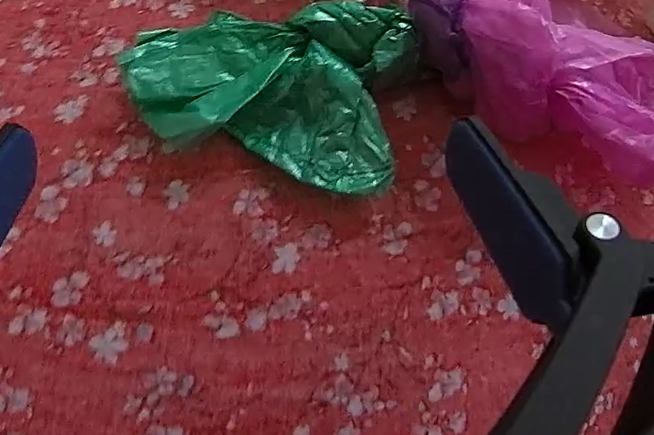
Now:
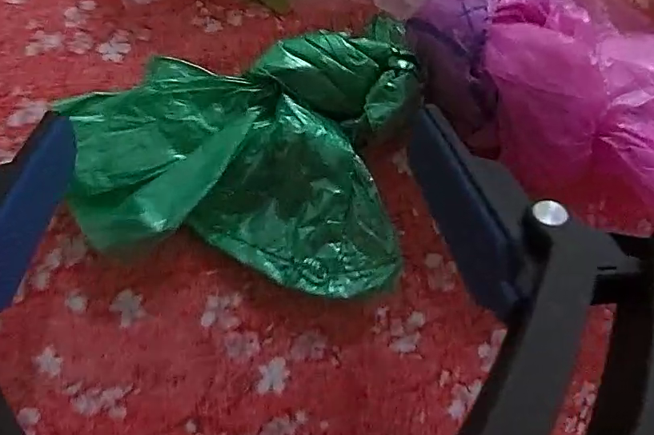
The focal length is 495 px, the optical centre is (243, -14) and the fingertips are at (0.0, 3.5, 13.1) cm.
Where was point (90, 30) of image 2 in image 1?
out of view
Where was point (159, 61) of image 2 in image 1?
[219, 14]
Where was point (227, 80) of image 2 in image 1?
[271, 26]
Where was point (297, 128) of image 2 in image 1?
[320, 61]
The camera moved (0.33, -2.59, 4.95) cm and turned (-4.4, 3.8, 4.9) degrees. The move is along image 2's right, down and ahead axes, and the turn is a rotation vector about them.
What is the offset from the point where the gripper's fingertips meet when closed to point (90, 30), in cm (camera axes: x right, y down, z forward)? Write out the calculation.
Match in image 1: out of view, so can't triangulate
Depth ≈ 17.1 cm
Right of the camera ≈ -5.5 cm
Down from the camera ≈ 1.6 cm
Offset = (right, down, depth) - fingertips = (-5.5, 1.6, 17.1) - (0.0, 3.5, 13.1) = (-5.5, -1.9, 4.0) cm
Is that point where the fingertips would close? no
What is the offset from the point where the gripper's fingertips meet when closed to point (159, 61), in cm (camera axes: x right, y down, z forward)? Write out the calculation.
Match in image 1: (219, 14)
Lens distortion: small
With the camera's turn undone = (219, 14) rotated by (4.4, -3.8, -4.9) degrees = (187, -21)
Disparity in y = -21 - 61 = -82 px
Pixels from centre = -21 - (-14) = -7 px
Depth = (focal length * move down - pixels from centre * move ahead) / disparity = (495 * (-2.59) - (-7) * 4.95) / (-82) = (-1282.05 - (-34.65)) / (-82) = -1247.4 / (-82) = 15.2 cm
Right of the camera = (x - centre x) * depth / focal length = (159 - 243) * 15.2 / 495 = -2.6 cm
Down from the camera = (y - centre y) * depth / focal length = (61 - (-14)) * 15.2 / 495 = 2.3 cm
Offset = (right, down, depth) - fingertips = (-2.6, 2.3, 15.2) - (0.0, 3.5, 13.1) = (-2.6, -1.2, 2.1) cm
Is that point where the fingertips would close? no
